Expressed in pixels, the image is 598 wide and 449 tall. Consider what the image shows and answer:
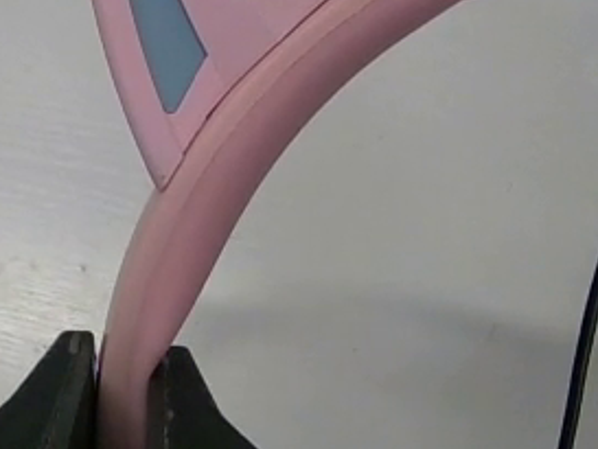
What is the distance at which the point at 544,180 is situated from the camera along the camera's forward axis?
1.470ft

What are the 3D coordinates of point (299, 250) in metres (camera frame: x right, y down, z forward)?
(-0.001, 0.013, 0.424)

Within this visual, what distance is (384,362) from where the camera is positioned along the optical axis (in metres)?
0.417

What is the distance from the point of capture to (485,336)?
42.6cm

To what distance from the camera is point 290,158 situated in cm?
43.4

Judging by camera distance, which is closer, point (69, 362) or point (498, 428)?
point (69, 362)

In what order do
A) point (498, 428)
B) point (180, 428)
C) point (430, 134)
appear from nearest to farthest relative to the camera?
point (180, 428), point (498, 428), point (430, 134)

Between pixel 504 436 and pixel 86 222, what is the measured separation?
0.729 ft

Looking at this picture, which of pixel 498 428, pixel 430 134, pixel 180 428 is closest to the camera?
pixel 180 428

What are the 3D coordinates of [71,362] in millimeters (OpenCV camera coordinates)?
(-34, 21, 124)

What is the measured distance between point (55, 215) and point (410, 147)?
0.587ft

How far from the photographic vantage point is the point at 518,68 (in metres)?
0.460

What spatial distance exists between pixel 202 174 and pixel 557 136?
0.366 m

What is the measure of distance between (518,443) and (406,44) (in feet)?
0.666

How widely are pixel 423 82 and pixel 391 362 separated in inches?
5.61

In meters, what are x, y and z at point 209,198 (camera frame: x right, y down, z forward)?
(-0.013, -0.004, 0.119)

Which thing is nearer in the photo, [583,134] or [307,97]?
[307,97]

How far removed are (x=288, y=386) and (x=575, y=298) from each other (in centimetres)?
14.4

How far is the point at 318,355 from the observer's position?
41.3cm

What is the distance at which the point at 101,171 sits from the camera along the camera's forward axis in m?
0.420

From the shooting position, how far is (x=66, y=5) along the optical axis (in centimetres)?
43.7

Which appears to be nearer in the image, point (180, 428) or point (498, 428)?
point (180, 428)

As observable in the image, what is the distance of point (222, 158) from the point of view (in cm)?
11.8
